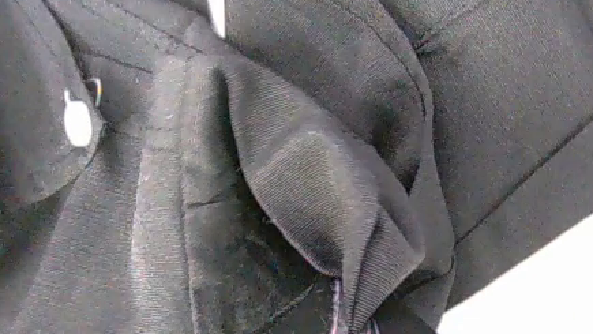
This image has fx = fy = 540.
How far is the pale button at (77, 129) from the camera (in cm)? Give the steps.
Physical size: about 1.5 cm
Endpoints: (77, 100), (77, 146)
Size in the image = 146 - 100 = 46 px
Distance = focal length * physical size / size in the image = 540 * 1.5 / 46 = 17.6 cm
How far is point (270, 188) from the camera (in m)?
0.129
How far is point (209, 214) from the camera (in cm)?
14.6
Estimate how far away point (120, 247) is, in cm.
17.2
